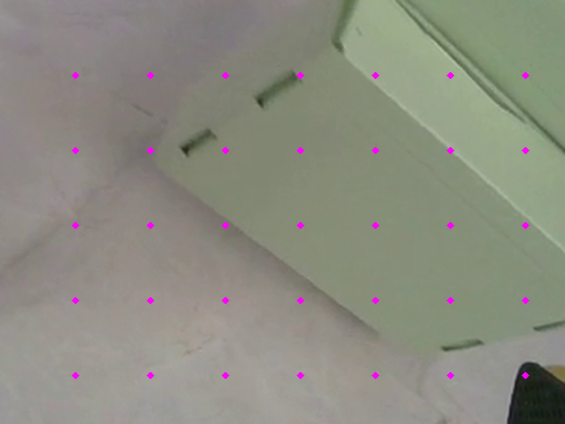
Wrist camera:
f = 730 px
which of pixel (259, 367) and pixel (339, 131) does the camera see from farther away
pixel (259, 367)
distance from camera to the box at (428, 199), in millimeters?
253 millimetres
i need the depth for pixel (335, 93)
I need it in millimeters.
226 millimetres
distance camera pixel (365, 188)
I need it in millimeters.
258 millimetres
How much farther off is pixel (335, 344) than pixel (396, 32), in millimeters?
114 millimetres
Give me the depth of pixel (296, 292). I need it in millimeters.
346 millimetres
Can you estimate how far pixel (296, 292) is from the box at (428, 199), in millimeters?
110 millimetres
